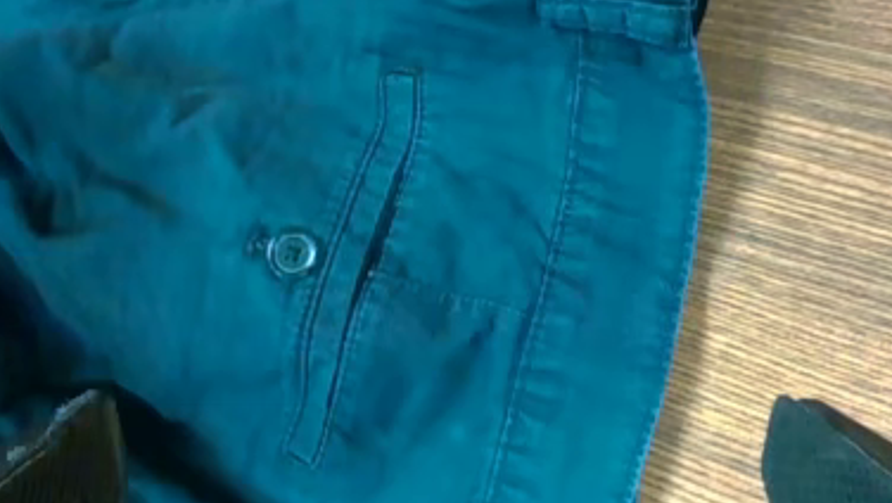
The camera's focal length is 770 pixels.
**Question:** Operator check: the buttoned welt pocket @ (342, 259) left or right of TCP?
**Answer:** left

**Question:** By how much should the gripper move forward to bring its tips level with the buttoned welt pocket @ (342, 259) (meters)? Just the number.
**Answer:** 0.135

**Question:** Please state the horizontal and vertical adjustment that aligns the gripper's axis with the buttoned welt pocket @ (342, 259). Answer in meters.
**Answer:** 0.038 to the left and 0.061 down

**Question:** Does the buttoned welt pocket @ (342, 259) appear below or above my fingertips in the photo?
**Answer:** above

